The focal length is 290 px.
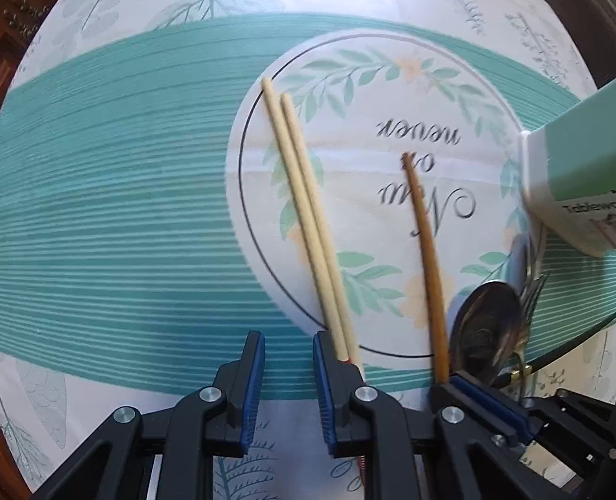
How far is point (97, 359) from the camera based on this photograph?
0.12m

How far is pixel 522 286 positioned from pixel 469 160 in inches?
3.25

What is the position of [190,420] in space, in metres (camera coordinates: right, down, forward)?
(-0.031, 0.045, 0.062)

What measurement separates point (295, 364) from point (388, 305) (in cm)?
5.2

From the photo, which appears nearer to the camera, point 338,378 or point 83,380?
point 338,378

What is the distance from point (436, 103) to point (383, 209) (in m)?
0.08

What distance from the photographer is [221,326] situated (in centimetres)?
12.7

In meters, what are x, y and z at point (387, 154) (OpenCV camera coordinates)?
(0.041, -0.049, 0.138)

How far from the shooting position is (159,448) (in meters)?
0.06

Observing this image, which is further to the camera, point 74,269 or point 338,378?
point 74,269

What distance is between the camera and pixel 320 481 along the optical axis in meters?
0.12

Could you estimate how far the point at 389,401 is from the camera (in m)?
0.07

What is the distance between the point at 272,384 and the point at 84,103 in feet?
0.68

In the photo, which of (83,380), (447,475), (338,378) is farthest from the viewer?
(83,380)

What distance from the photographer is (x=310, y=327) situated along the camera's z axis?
0.13m

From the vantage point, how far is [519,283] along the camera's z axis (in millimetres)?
140

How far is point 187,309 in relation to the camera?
0.415 ft

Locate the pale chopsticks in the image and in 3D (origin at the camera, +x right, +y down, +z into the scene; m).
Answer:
[302,192], at (-0.002, -0.027, 0.133)
